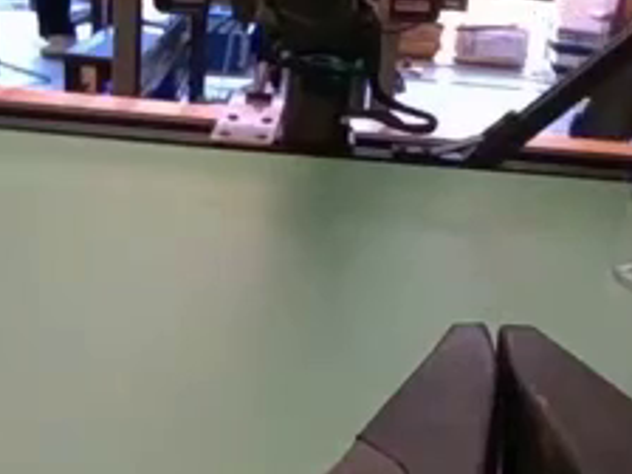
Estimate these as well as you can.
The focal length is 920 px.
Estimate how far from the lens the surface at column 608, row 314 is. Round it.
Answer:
54 centimetres
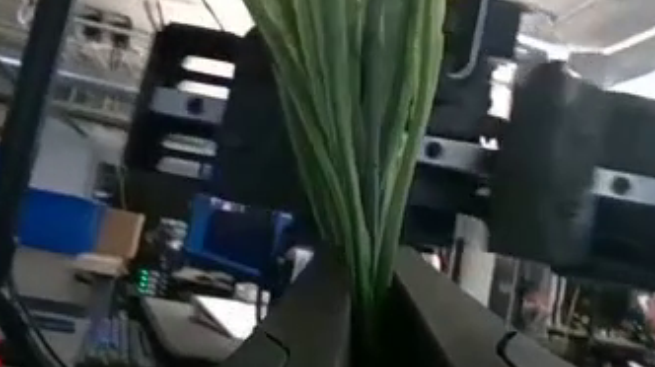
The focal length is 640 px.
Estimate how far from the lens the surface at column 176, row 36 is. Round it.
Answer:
22 centimetres
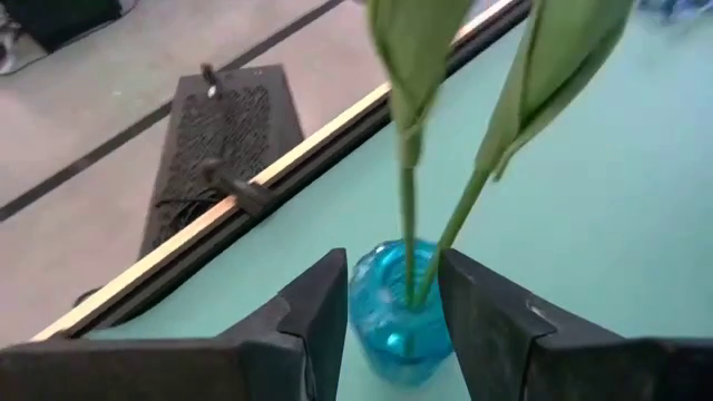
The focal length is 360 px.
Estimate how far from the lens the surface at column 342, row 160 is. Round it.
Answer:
33 centimetres
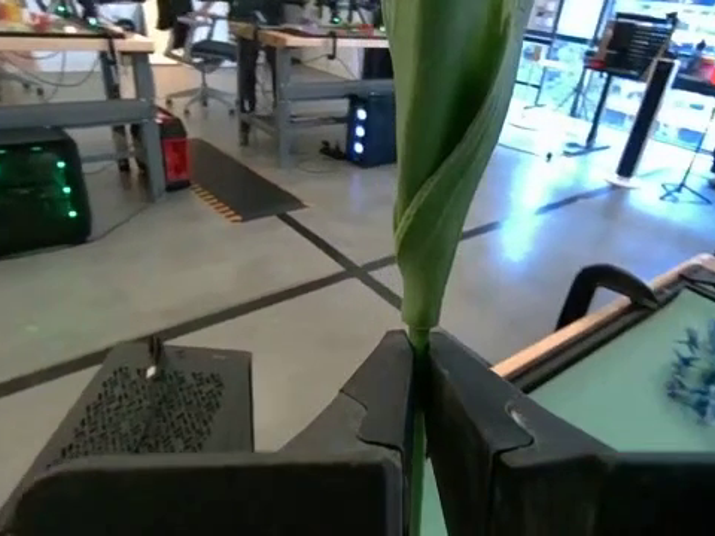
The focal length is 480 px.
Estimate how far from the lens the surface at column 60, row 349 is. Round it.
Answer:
174 centimetres
